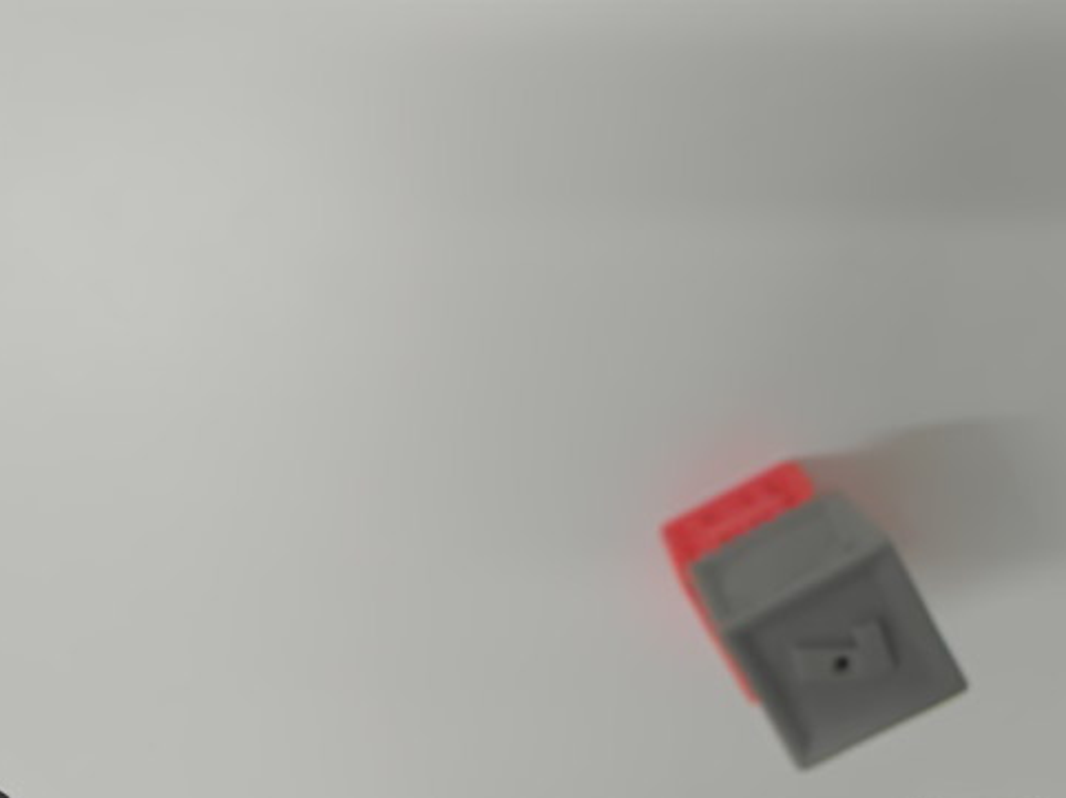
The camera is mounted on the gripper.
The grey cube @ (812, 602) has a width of 5.3 cm.
